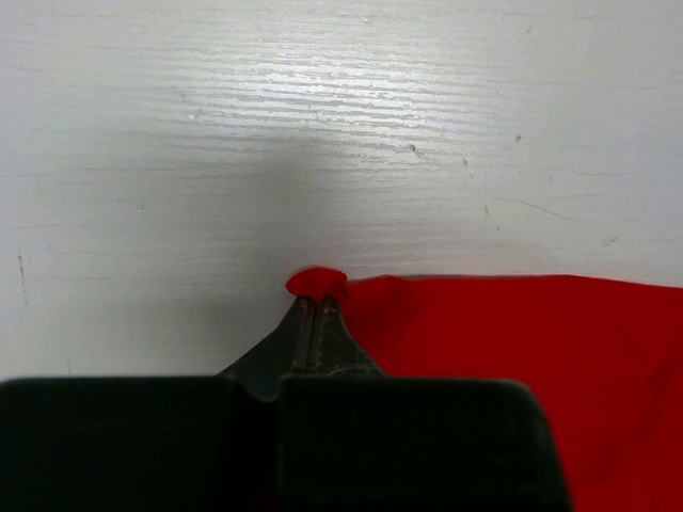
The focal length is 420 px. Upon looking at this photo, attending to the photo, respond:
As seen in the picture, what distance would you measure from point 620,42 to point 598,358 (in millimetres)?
117

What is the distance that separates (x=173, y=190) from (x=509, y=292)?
12.6 cm

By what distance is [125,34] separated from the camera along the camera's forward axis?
0.126 metres

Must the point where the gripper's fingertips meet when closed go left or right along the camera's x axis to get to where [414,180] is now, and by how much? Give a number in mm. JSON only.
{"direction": "right", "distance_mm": 33}

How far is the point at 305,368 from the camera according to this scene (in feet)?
0.279

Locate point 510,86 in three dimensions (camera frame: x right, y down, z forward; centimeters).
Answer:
(6.0, -5.8, 14.0)

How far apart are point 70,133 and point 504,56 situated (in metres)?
0.143

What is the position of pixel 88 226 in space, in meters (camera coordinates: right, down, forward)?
(-0.082, -0.011, 0.139)

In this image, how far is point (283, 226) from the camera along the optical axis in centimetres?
14.5

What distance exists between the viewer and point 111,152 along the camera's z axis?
5.27 inches

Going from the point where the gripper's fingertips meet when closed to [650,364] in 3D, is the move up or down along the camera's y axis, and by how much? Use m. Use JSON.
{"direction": "down", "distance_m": 0.026}

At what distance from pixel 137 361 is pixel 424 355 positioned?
106 mm

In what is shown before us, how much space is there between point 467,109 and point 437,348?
0.087 m

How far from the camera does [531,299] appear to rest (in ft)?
0.521

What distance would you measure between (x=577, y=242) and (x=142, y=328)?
163 mm

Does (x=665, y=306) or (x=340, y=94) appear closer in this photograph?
(x=340, y=94)

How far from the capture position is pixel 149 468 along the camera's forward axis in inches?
1.19

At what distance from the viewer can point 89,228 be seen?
0.455ft

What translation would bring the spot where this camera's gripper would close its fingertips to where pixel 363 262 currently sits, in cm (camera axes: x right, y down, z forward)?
(1.6, -1.6, 0.1)

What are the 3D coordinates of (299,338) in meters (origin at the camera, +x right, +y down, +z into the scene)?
(-0.008, 0.019, 0.102)

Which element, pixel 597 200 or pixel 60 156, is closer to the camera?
pixel 60 156

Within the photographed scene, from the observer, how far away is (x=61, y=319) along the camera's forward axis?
0.145 m

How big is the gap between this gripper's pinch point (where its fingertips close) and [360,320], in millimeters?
17

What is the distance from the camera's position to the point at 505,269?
0.156 meters

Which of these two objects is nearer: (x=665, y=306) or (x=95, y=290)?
(x=95, y=290)
